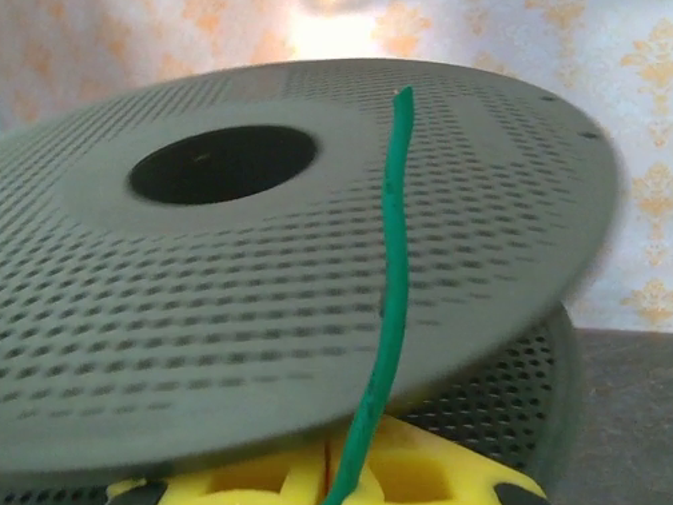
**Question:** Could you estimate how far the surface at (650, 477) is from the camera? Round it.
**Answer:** 42 cm.

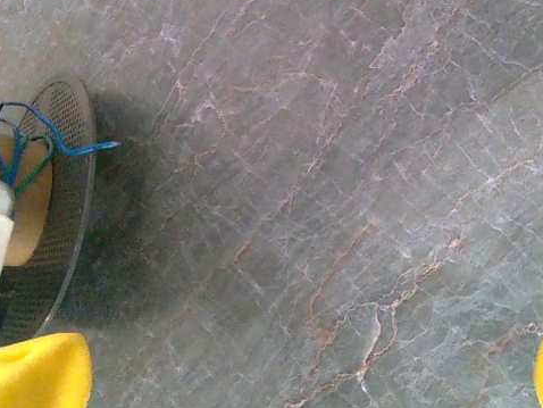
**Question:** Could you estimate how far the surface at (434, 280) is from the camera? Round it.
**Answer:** 22 cm.

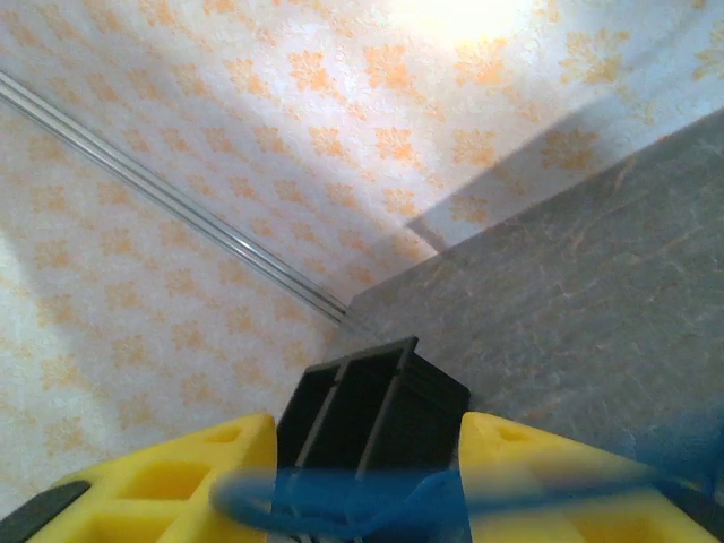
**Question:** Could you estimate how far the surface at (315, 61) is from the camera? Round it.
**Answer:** 47 cm.

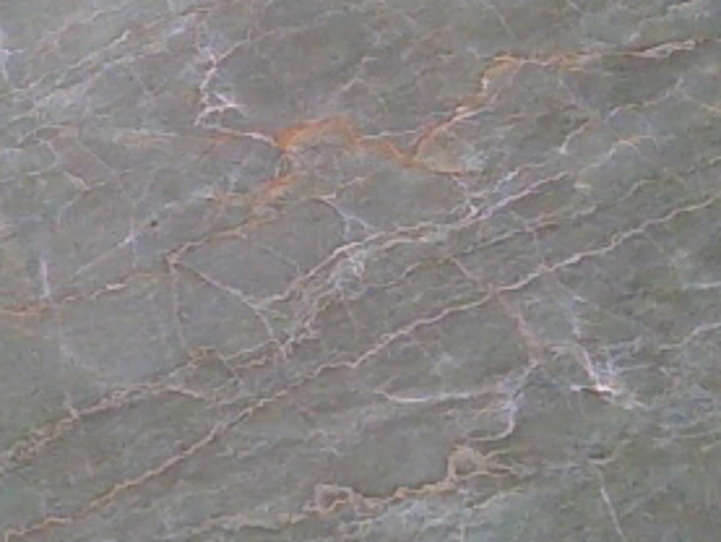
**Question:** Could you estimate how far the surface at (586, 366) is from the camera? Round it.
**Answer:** 18 cm.

